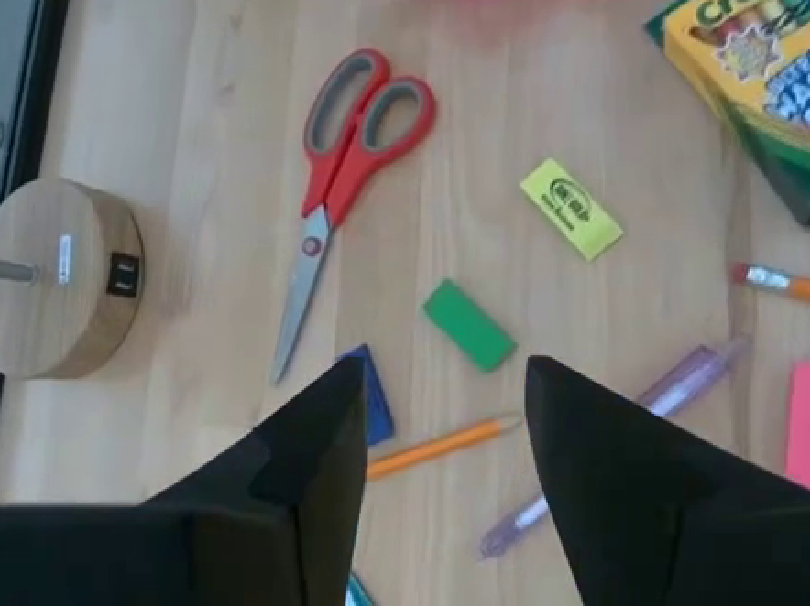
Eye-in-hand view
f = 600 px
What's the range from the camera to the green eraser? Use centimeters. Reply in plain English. Around 28.0 centimetres.
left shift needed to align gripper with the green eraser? no
